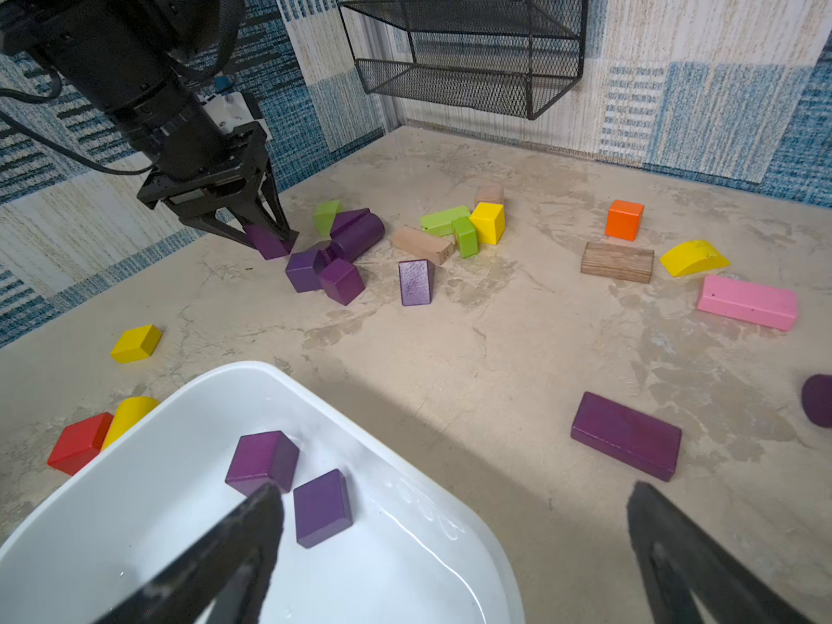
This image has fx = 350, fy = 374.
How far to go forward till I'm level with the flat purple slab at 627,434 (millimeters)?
102
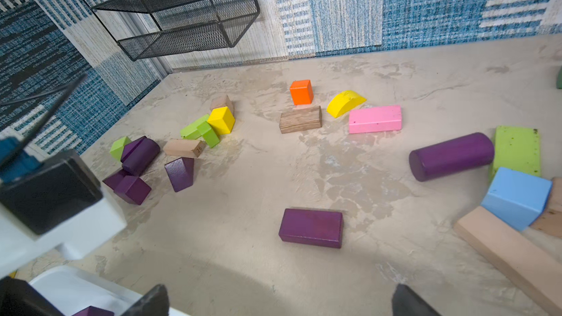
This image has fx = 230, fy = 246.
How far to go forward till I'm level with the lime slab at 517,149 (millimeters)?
129
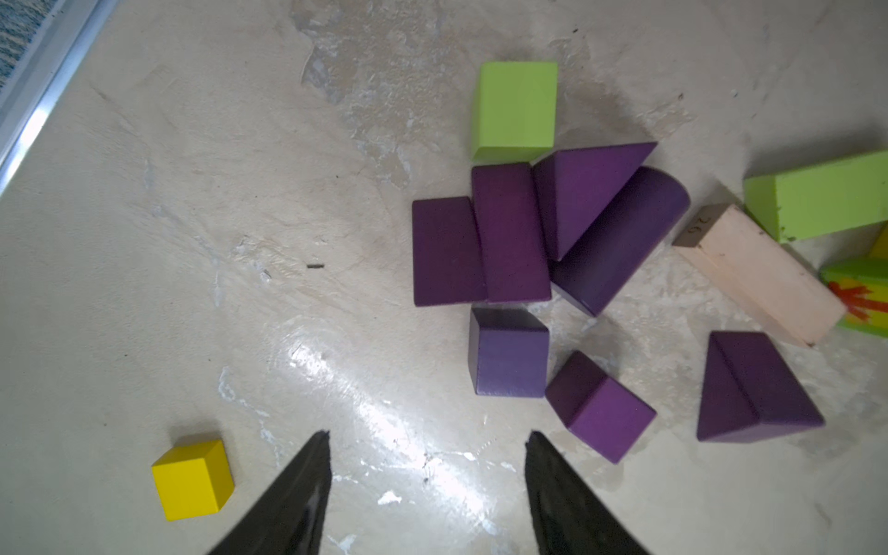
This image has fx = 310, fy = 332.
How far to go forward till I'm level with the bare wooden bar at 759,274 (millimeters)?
64
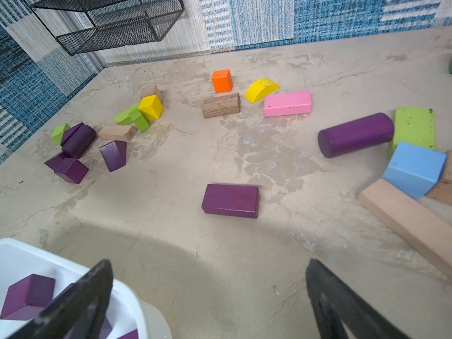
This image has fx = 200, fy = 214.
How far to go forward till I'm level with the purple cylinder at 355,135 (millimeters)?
128
